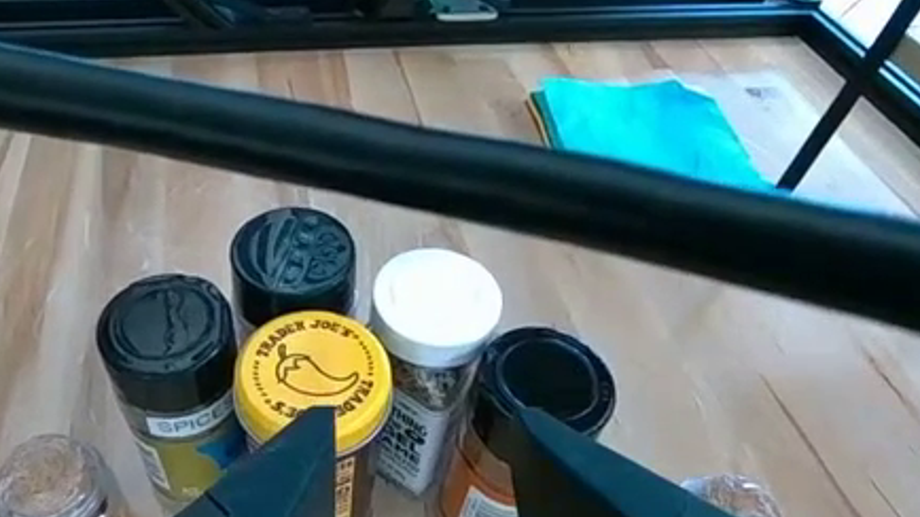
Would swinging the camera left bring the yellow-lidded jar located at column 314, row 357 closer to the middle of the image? yes
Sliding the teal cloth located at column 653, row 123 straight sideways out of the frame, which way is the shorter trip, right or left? right
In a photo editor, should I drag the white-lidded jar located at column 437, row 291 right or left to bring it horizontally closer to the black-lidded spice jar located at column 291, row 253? left
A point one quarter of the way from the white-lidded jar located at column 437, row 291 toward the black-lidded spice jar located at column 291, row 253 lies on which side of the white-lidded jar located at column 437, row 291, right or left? left
